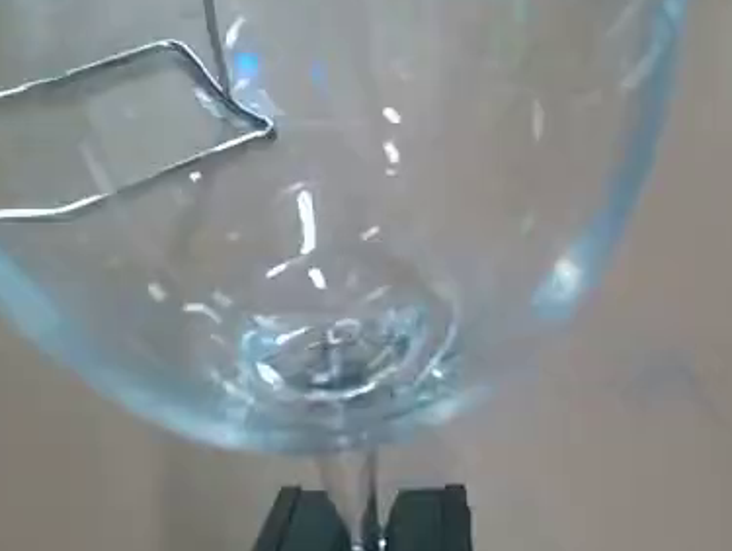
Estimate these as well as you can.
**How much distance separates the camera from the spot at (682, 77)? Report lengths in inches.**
Estimated at 15.6 in.

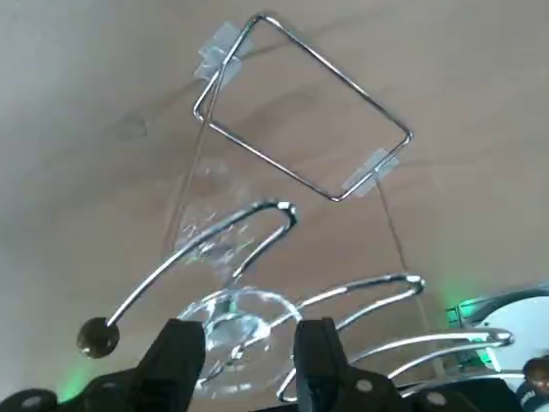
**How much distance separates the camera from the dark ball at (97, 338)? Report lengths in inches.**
Estimated at 7.3 in.

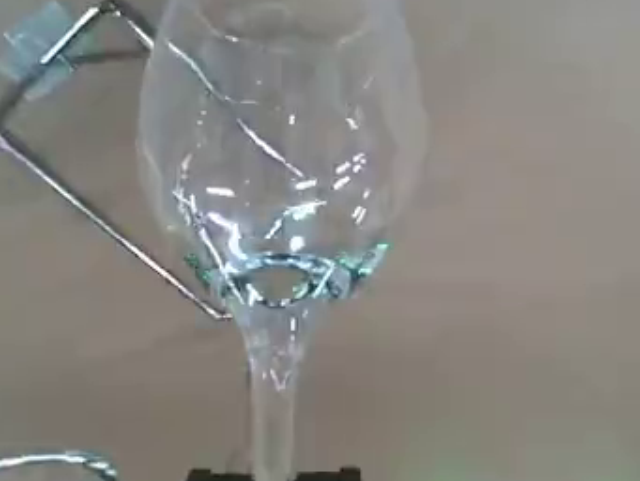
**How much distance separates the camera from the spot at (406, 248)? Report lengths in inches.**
Estimated at 18.2 in.

